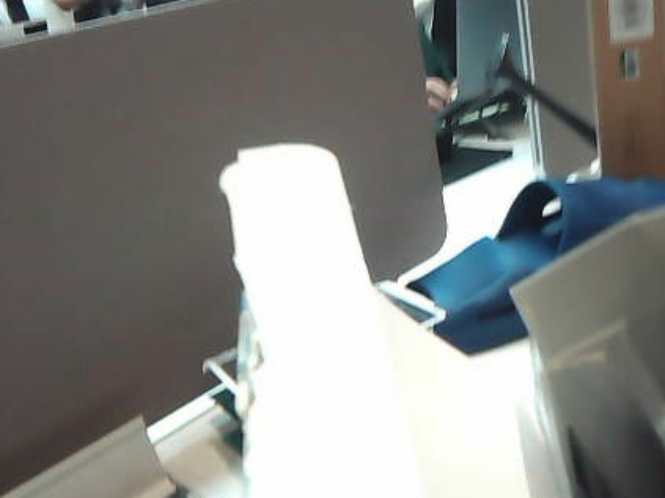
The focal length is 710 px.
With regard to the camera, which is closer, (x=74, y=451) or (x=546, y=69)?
(x=74, y=451)

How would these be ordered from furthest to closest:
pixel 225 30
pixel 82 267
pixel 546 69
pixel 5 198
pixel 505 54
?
pixel 546 69
pixel 505 54
pixel 225 30
pixel 82 267
pixel 5 198

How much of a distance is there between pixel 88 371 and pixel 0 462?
9.0cm

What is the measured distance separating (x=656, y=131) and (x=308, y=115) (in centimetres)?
36.8

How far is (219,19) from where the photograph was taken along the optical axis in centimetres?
60.9

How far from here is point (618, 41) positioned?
721 millimetres

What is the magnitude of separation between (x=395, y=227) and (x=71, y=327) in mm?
359

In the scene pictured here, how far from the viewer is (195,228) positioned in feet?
2.049

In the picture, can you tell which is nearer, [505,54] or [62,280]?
[62,280]

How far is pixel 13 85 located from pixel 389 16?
0.376 meters

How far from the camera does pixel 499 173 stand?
116.4 centimetres

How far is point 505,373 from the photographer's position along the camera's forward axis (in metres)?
0.618

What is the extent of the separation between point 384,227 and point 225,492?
0.334 metres

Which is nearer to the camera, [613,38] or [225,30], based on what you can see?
[225,30]

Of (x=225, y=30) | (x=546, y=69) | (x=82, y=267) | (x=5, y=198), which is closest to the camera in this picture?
(x=5, y=198)

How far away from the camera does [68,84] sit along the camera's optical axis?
1.764 feet

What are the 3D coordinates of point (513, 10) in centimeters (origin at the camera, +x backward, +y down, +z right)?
(-100.4, -33.6, 25.4)

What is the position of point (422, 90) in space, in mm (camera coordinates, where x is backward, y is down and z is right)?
(-776, -173, 98)

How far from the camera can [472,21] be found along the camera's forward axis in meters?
1.167

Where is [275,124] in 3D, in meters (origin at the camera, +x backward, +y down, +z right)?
(-0.660, -0.114, -0.052)

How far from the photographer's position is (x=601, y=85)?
2.432 feet

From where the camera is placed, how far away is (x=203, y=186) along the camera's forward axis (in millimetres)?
623

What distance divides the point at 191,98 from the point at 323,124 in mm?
144
